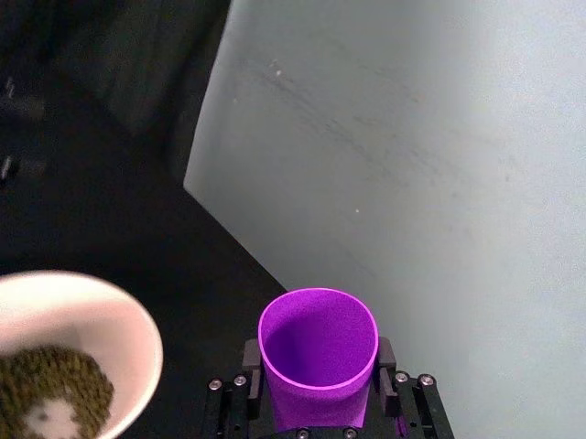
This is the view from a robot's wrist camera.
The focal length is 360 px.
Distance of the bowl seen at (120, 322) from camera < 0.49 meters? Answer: Yes
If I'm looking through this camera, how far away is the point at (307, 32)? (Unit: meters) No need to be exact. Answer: 0.72 meters
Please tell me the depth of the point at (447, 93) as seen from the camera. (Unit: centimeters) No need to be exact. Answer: 60 centimeters
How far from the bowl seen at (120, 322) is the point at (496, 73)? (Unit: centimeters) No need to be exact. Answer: 61 centimeters
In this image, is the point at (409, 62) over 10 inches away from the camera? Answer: Yes
